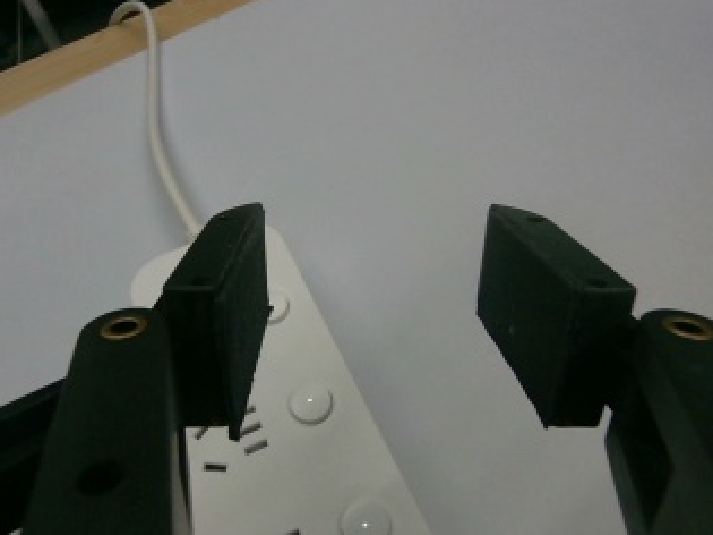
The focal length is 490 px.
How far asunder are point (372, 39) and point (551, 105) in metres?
0.14

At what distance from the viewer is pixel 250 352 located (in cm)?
9.5

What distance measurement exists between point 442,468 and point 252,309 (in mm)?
120

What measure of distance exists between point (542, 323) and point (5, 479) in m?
0.09

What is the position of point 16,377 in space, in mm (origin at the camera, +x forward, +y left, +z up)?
(212, 151, -49)

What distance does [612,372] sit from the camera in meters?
0.08

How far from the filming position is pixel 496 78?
0.33 meters

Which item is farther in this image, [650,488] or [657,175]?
[657,175]

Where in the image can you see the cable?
(155,137)

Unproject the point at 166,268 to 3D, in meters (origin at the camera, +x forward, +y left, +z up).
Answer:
(0.203, 0.080, 0.000)

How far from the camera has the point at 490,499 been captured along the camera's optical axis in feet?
0.58

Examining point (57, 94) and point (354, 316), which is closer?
point (354, 316)

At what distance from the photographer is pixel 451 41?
0.36 m

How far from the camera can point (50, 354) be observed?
8.59 inches

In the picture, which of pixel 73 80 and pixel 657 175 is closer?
pixel 657 175

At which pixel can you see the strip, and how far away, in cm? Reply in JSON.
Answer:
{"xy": [313, 429], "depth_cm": 16.2}

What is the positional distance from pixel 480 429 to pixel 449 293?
64mm

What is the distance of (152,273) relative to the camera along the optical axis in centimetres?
20.3

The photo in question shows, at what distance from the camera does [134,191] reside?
0.916ft
